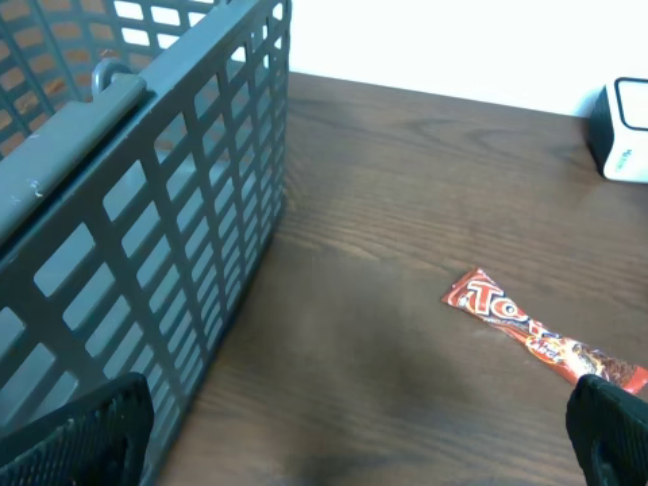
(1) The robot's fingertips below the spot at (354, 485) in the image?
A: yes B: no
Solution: B: no
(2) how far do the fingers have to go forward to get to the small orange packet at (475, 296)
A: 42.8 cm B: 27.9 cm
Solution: B: 27.9 cm
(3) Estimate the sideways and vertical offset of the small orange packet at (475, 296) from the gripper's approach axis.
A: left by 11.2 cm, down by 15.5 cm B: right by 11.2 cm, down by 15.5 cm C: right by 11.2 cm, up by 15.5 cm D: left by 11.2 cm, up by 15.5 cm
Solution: B: right by 11.2 cm, down by 15.5 cm
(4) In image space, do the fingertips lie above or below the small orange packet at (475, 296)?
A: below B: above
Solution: A: below
